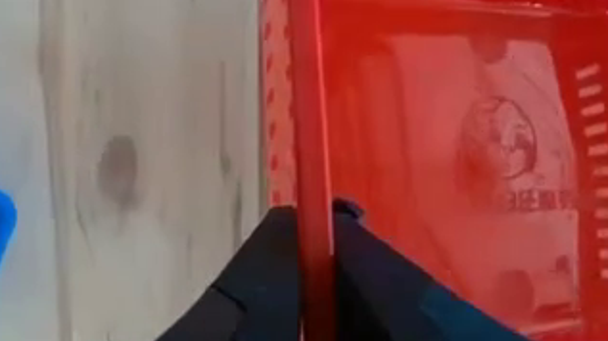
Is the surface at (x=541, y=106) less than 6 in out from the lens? no
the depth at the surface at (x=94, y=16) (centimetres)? 26.3 cm
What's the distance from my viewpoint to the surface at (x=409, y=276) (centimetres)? 8.0 cm
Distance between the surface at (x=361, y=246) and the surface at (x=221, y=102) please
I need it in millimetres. 206 mm
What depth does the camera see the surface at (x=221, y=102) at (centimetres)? 28.6 cm
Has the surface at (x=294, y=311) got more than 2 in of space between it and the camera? yes
